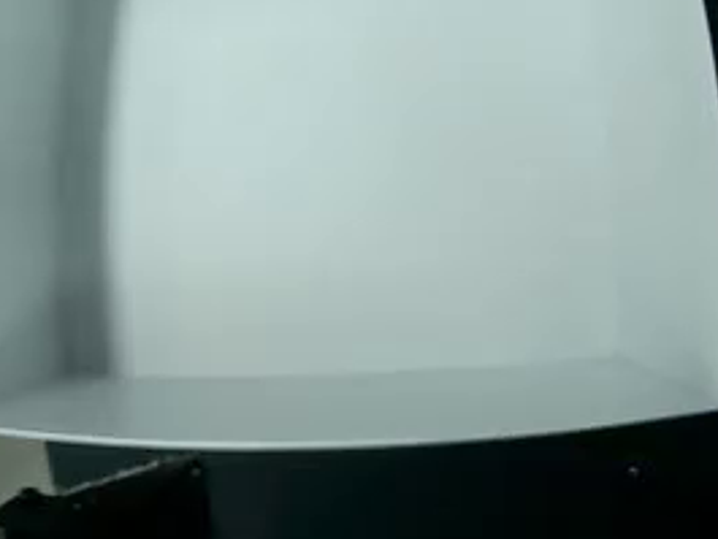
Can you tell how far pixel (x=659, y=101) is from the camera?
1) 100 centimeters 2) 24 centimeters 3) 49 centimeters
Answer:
2) 24 centimeters
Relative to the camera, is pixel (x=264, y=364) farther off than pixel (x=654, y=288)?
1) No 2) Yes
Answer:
2) Yes
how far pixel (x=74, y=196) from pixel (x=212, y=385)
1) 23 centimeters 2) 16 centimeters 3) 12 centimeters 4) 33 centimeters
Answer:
2) 16 centimeters
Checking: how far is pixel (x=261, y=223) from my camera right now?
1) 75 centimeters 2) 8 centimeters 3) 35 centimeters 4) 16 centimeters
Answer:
3) 35 centimeters
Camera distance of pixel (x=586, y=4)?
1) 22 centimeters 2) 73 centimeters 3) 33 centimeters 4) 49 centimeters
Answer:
3) 33 centimeters
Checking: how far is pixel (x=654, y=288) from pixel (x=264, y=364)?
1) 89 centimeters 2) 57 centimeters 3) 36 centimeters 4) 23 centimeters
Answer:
4) 23 centimeters
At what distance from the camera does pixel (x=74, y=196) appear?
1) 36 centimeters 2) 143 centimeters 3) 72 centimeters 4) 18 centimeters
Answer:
1) 36 centimeters
